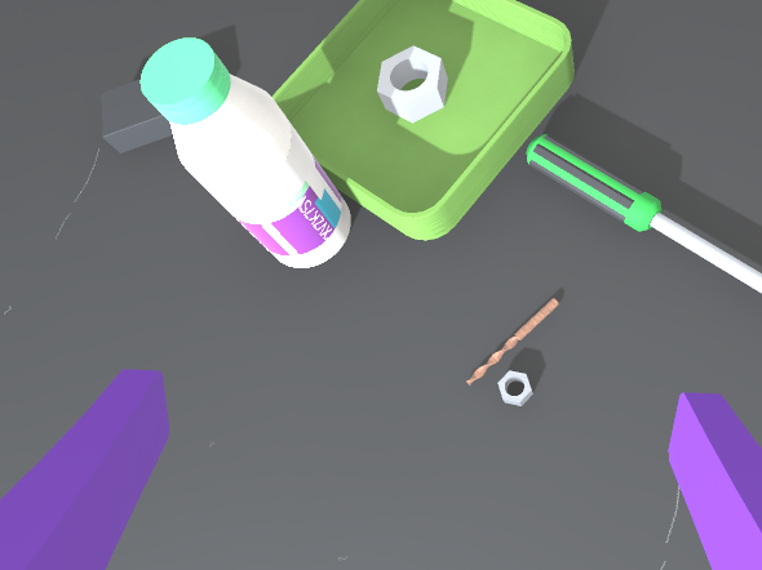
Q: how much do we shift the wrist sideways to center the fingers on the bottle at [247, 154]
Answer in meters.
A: Left: 0.072 m
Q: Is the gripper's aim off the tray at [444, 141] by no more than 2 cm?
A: No
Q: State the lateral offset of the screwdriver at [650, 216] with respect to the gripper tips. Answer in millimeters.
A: Right: 97 mm
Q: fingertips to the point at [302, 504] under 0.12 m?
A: No
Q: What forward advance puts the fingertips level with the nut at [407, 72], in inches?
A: 12.1 in
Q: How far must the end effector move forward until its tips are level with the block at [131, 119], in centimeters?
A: 31.7 cm
